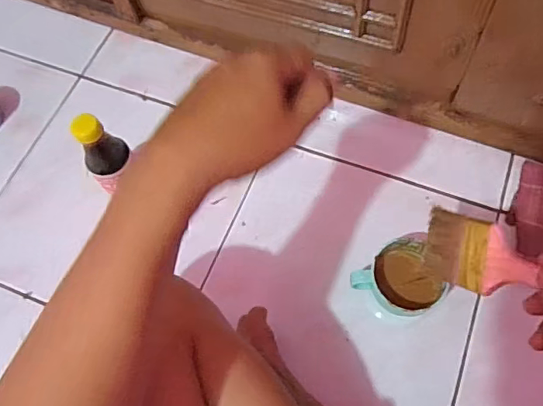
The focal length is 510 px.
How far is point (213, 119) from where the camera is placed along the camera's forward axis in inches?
11.17

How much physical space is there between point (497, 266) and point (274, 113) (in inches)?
8.75

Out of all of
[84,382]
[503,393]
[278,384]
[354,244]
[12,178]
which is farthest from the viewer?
[12,178]

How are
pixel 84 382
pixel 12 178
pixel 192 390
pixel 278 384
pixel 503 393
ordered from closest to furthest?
pixel 84 382, pixel 192 390, pixel 278 384, pixel 503 393, pixel 12 178

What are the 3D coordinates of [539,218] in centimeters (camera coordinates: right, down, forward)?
(31.8, 1.8, 59.5)

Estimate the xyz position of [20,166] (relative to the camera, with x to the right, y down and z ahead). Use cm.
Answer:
(-34.1, -4.9, 70.2)

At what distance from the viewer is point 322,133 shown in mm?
675

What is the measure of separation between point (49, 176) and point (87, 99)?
122 mm

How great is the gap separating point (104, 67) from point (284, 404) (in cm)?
56.2

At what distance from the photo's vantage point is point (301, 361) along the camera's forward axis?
1.818ft

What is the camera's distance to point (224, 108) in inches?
11.31

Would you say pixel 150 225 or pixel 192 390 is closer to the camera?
pixel 150 225

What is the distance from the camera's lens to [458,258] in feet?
1.39

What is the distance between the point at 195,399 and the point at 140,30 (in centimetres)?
57.4

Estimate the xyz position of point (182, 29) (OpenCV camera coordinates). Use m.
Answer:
(-0.128, -0.251, 0.733)

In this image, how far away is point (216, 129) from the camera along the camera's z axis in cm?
28.0

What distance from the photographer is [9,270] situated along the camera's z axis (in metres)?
0.66

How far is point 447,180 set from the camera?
643mm

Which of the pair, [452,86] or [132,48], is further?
[132,48]

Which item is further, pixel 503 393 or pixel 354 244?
pixel 354 244

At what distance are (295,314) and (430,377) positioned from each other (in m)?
0.16

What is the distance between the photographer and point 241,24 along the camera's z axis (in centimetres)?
67.9

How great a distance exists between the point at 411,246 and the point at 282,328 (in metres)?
0.17
